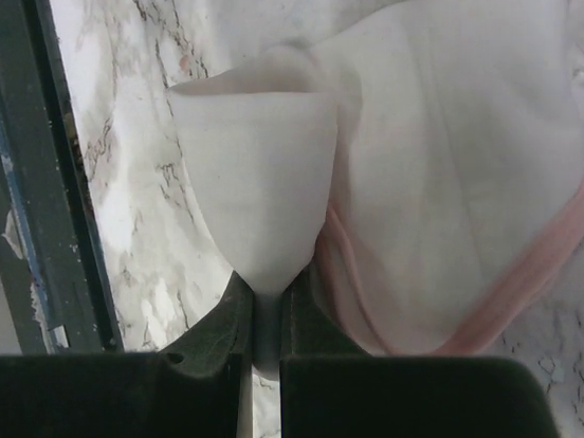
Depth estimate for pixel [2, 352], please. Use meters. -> approx. 0.362 m
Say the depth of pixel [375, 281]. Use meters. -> approx. 0.132 m
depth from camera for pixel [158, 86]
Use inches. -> approx. 7.0 in
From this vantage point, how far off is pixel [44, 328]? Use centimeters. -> approx. 29.8 cm
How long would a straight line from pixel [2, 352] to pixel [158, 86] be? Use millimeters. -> approx. 324 mm
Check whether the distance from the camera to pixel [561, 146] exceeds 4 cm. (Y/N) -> Y
